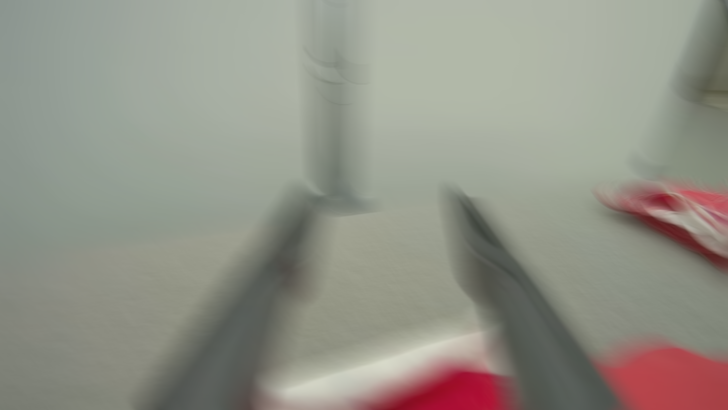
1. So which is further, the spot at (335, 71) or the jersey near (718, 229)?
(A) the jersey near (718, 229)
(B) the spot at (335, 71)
B
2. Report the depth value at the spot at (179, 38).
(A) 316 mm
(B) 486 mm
B
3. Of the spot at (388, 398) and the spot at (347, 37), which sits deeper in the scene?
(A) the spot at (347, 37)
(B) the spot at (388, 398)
A
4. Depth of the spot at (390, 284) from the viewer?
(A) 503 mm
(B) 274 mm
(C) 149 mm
B
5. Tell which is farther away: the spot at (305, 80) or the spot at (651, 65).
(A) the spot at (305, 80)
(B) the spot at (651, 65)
B
